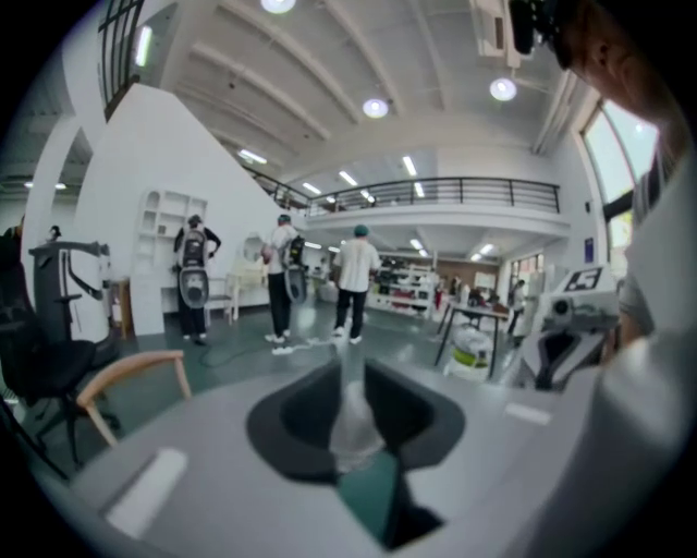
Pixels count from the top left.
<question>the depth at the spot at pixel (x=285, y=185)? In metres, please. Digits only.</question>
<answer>4.88</answer>
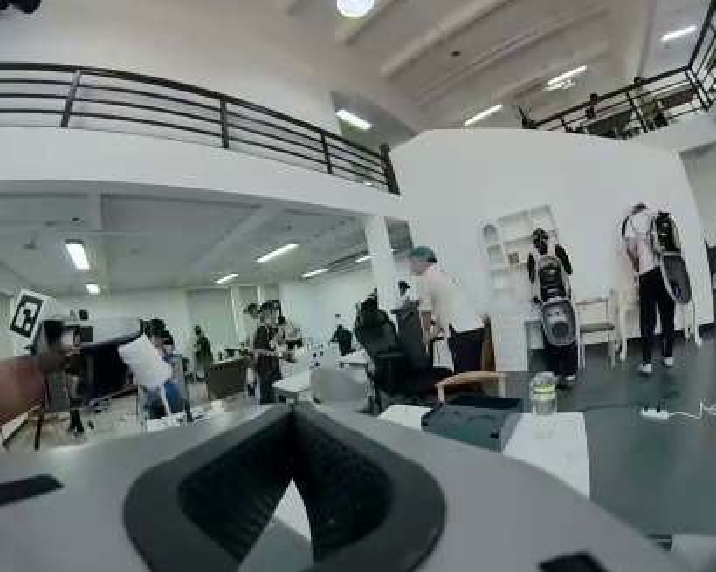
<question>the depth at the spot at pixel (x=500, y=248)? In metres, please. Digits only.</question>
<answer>3.42</answer>
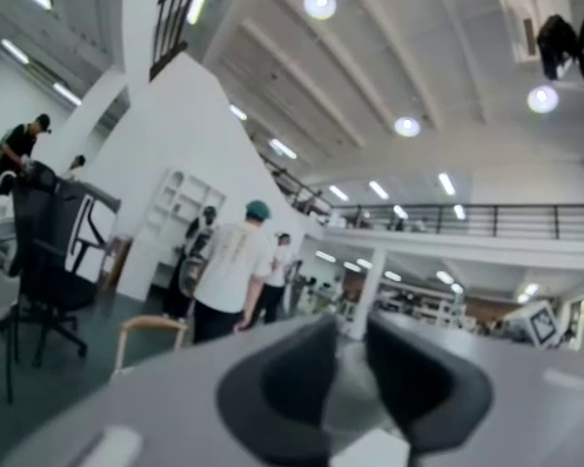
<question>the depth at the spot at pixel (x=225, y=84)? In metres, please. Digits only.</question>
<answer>6.21</answer>
